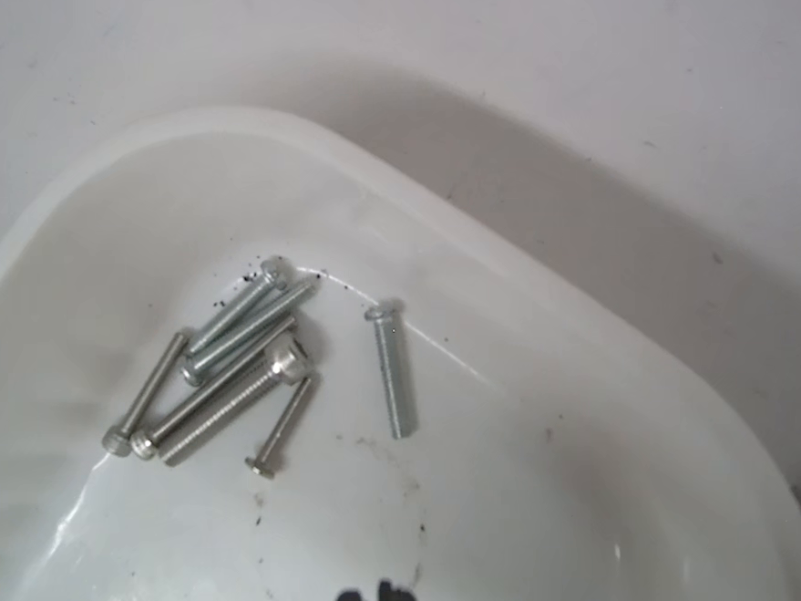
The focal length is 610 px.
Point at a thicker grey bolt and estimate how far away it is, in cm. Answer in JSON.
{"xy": [276, 275], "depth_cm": 17.6}
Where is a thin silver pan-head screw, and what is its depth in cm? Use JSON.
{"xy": [379, 314], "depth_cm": 17.0}
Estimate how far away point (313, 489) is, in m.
0.17
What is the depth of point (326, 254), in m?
0.18
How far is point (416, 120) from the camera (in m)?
0.18
